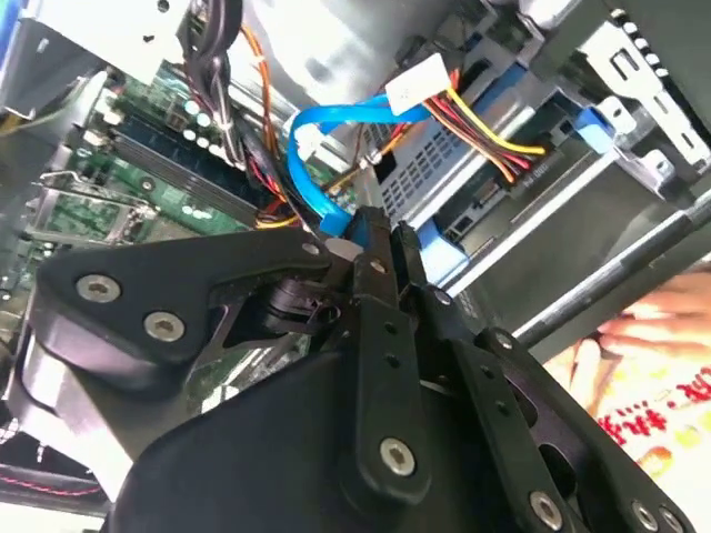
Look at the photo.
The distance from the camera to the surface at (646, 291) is 20 cm.
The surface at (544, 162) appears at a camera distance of 17 cm.
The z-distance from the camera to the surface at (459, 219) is 19 cm.
